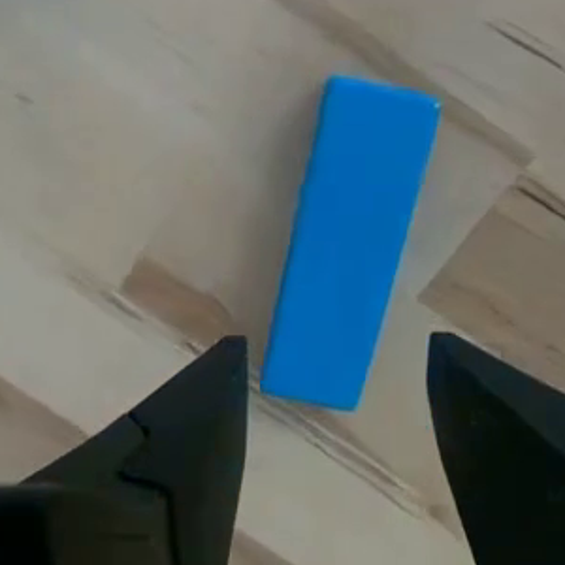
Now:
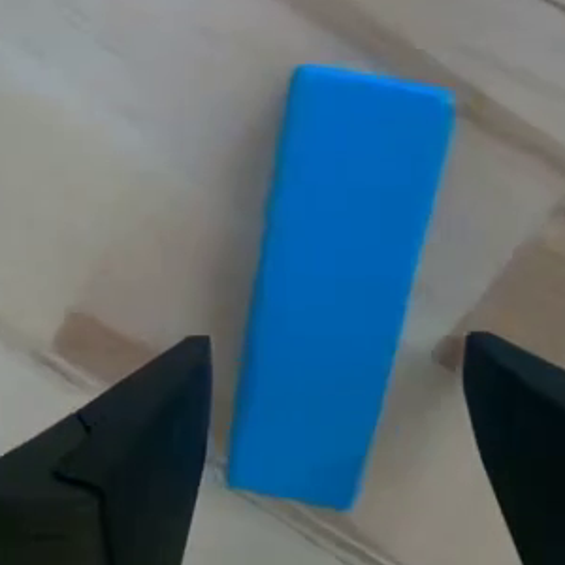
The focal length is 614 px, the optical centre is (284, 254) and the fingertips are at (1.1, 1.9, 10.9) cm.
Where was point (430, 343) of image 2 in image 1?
[418, 287]
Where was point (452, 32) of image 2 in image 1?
[435, 53]
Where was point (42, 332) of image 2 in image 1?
[113, 278]
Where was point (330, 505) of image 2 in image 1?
[337, 407]
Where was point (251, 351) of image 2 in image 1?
[283, 298]
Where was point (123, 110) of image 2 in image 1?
[187, 104]
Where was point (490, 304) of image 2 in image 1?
[463, 257]
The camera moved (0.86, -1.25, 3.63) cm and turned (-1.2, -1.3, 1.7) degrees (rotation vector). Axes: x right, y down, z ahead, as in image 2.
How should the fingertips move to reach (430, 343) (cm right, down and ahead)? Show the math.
Same point in image 1: (418, 287)
Lens distortion: small
Without the rotation = (418, 287) rotated by (1.2, 1.3, -1.7) degrees = (433, 270)
Parallax in y = 270 − 343 = -73 px
Pixels from centre = 270 − 254 = 16 px
Depth = (focal length × move down − pixels from centre × move ahead) ÷ parallax = (614 × (-1.25) − 16 × 3.63) ÷ (-73) = (-767.5 − 58.08) ÷ (-73) = -825.58 ÷ (-73) = 11.3 cm
Right of the camera = (x − centre x) × depth ÷ focal length = (430 − 284) × 11.3 ÷ 614 = 2.7 cm
Down from the camera = (y − centre y) × depth ÷ focal length = (343 − 254) × 11.3 ÷ 614 = 1.6 cm
From the fingertips = (right, down, depth) − fingertips = (2.7, 1.6, 11.3) − (1.1, 1.9, 10.9) = (1.6, -0.3, 0.4) cm
If I closed now, would that point be between the fingertips? yes
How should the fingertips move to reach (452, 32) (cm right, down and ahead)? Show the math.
Same point in image 1: (435, 53)
Lens distortion: small
Without the rotation = (435, 53) rotated by (1.2, 1.3, -1.7) degrees = (445, 33)
Parallax in x = 445 − 452 = -7 px, too small to triangulate
Estimated depth ≈ 9.9 cm
Right of the camera = (x − centre x) × depth ÷ focal length = (452 − 284) × 9.9 ÷ 614 = 2.7 cm
Down from the camera = (y − centre y) × depth ÷ focal length = (32 − 254) × 9.9 ÷ 614 = -3.6 cm
From the fingertips = (right, down, depth) − fingertips = (2.7, -3.6, 9.9) − (1.1, 1.9, 10.9) = (1.6, -5.5, -1.0) cm
If I closed now, would that point be between the fingertips? no
